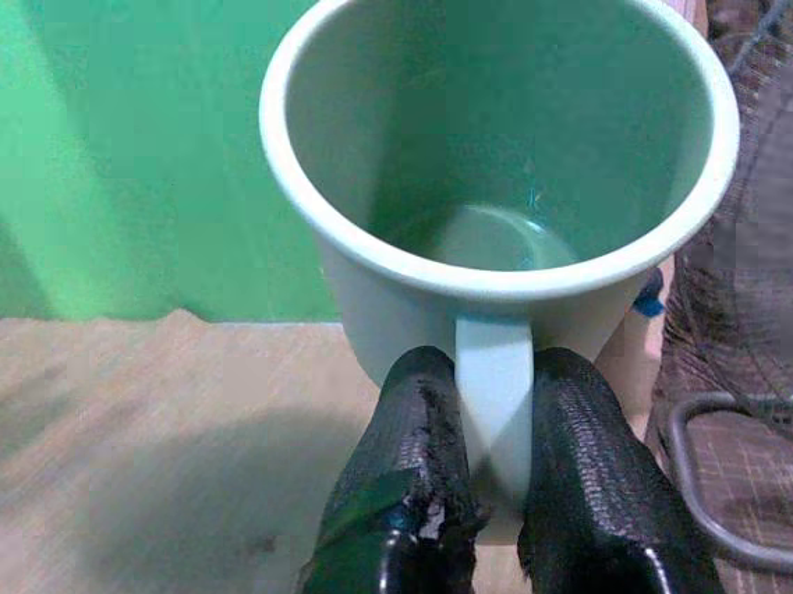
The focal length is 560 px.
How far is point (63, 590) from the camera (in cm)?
21.1
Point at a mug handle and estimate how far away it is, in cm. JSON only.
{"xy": [494, 349], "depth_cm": 8.1}
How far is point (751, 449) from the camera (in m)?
0.57
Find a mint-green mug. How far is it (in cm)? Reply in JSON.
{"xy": [491, 161], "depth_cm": 15.8}
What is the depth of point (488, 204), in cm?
16.9
